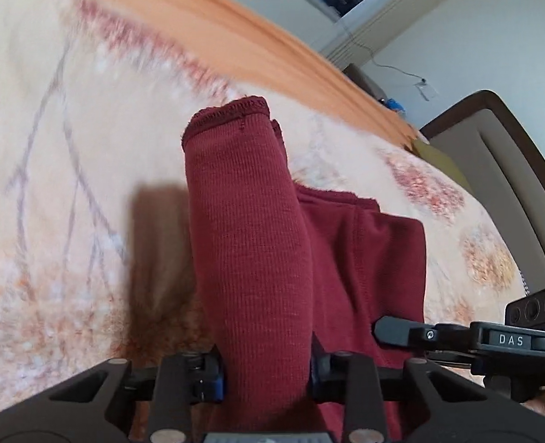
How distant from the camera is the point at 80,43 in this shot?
0.203m

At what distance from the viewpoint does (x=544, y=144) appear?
1425 millimetres

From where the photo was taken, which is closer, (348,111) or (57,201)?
(57,201)

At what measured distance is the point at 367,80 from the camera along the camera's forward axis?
6.684ft

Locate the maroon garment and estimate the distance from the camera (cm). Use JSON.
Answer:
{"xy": [255, 234], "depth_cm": 11.9}

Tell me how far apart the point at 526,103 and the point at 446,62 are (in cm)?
64.1

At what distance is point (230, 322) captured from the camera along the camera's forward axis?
109mm

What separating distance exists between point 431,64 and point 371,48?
1.767 ft

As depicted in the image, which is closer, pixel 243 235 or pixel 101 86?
pixel 243 235

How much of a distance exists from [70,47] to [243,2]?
223.3cm

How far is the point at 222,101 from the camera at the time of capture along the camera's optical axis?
0.289 meters

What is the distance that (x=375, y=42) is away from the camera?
2.315 meters

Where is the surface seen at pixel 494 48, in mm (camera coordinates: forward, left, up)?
(1676, -1459, 1195)

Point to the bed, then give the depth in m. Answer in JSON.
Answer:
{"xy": [14, 170], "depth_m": 0.144}

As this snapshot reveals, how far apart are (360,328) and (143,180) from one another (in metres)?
0.190

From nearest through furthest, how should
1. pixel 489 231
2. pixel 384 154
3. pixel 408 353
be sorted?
pixel 408 353, pixel 384 154, pixel 489 231

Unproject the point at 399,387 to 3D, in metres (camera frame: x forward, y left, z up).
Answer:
(0.090, -0.039, -0.050)

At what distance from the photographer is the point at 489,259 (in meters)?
0.682

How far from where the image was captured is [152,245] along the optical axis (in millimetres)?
185
